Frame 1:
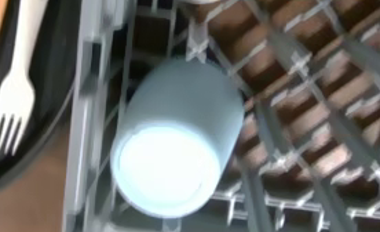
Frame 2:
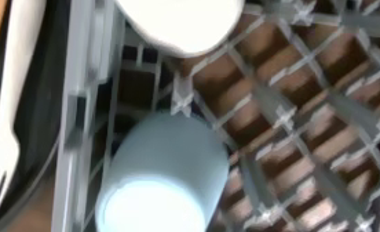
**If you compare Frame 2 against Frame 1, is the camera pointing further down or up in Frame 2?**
Up

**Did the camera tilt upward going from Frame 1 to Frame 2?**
Yes

